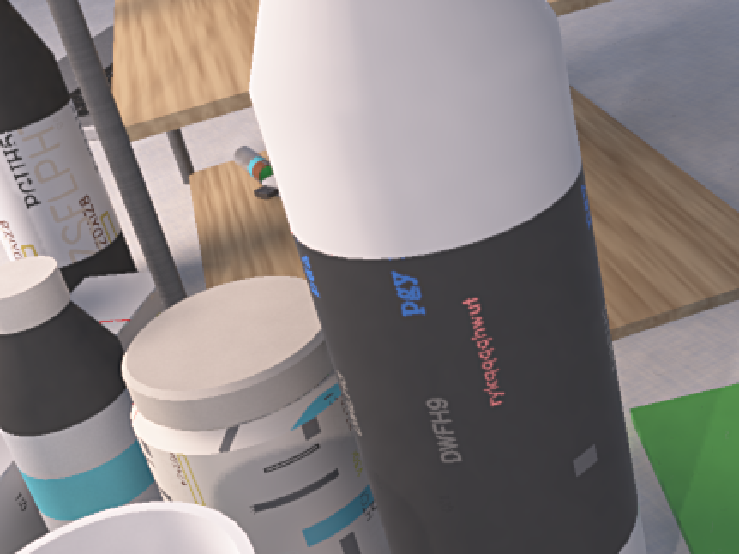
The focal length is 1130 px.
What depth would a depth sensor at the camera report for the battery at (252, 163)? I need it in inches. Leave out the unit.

28.4

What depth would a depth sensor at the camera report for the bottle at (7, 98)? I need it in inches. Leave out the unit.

21.8

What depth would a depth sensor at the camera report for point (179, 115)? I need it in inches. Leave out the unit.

15.9

